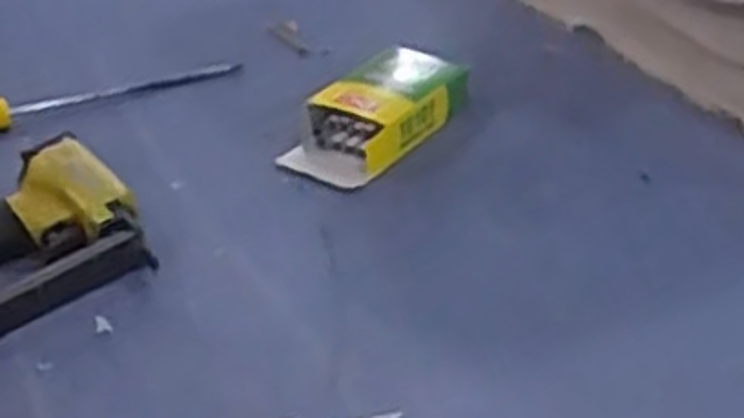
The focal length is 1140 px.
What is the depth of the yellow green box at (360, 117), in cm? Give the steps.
Edge pixels: (296, 172), (445, 58)
True span ~ 14.1 cm
Span in the image = sqrt((445 - 296)**2 + (172 - 58)**2) = 188 px
Distance from the camera = focal length * true span / span in the image = 1140 * 14.1 / 188 = 85.5 cm
